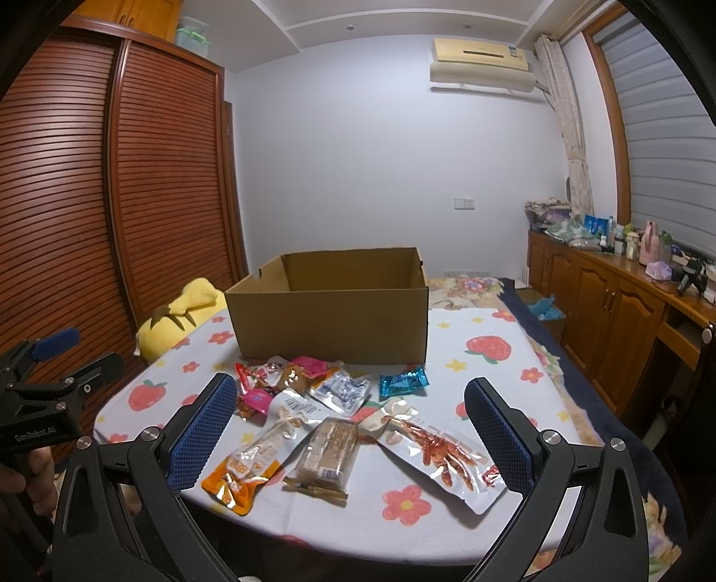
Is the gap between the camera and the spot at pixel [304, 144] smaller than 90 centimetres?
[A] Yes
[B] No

[B]

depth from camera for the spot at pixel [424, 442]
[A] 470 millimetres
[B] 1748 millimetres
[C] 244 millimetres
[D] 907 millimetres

[C]

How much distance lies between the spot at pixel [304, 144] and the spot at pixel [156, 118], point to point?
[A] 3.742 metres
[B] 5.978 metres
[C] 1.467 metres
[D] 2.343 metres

[C]

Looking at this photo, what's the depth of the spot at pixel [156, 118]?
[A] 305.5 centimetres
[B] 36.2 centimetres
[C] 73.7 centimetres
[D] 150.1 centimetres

[C]

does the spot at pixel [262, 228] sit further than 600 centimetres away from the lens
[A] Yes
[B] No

[B]

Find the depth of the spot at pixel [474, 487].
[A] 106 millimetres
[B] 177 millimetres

[B]

